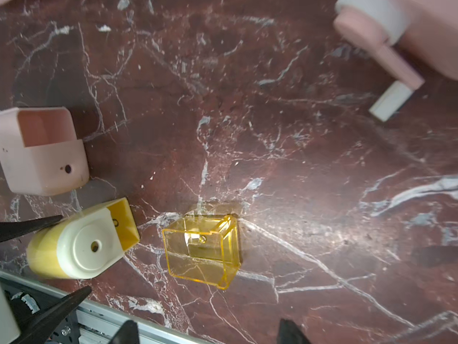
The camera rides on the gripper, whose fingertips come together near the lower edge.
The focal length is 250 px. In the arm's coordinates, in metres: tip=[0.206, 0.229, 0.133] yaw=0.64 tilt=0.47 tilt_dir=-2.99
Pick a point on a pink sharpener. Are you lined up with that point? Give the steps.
Pink sharpener: pixel (39, 155)
Where the gripper would land: (269, 222)
Offset right in the image ≈ -0.199 m
Offset up in the image ≈ 0.047 m
Image right, in the arm's axes = (cos(yaw), sin(yaw)) = (cos(0.64), sin(0.64)) = (0.802, 0.597)
Image up, in the arm's axes = (-sin(yaw), cos(yaw)) = (-0.597, 0.802)
Move = offset right × image right + offset up × image up = -0.199 × (0.802, 0.597) + 0.047 × (-0.597, 0.802) = (-0.188, -0.081) m
Goal = tip + move = (0.206, 0.229) + (-0.188, -0.081) = (0.018, 0.148) m
Distance to move = √((-0.188)² + (-0.081)²) = 0.205 m
Lined up (within 0.02 m)? 0.205 ≥ 0.02, so no
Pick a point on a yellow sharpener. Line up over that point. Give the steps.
Yellow sharpener: pixel (85, 248)
Where the gripper would land: (269, 222)
Offset right in the image ≈ -0.133 m
Offset up in the image ≈ -0.018 m
Image right, in the arm's axes = (cos(yaw), sin(yaw)) = (cos(0.64), sin(0.64)) = (0.802, 0.597)
Image up, in the arm's axes = (-sin(yaw), cos(yaw)) = (-0.597, 0.802)
Move = offset right × image right + offset up × image up = -0.133 × (0.802, 0.597) + (-0.018) × (-0.597, 0.802) = (-0.096, -0.094) m
Goal = tip + move = (0.206, 0.229) + (-0.096, -0.094) = (0.110, 0.135) m
Distance to move = √((-0.096)² + (-0.094)²) = 0.134 m
Lined up to begin with (within 0.02 m)? 0.134 ≥ 0.02, so no
